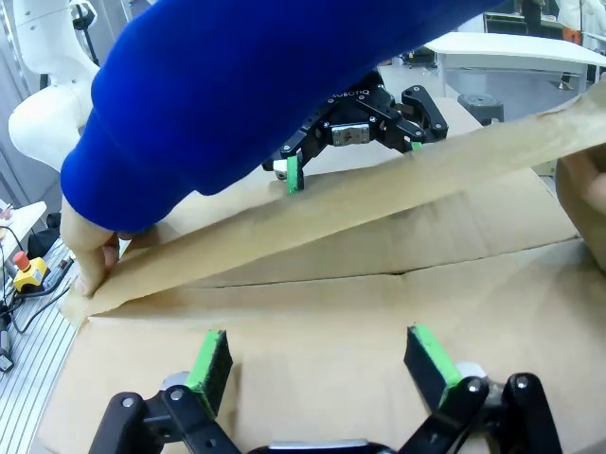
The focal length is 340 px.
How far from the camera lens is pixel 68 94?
0.481 metres

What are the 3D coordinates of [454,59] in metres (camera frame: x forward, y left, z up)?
(1.083, -0.566, 0.664)

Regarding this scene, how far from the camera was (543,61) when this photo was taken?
1.036 m

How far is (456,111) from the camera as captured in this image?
0.612 metres

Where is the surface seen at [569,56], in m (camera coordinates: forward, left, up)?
(1.027, -1.168, 0.791)

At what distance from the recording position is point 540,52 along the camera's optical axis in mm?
1061

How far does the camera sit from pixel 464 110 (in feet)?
1.993

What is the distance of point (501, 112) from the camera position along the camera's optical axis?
5.290 ft

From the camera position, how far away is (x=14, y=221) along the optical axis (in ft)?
2.472

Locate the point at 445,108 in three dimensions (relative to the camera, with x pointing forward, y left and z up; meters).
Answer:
(0.624, -0.287, 0.259)

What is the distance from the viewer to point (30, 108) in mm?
414

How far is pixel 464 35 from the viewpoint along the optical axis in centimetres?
135.0
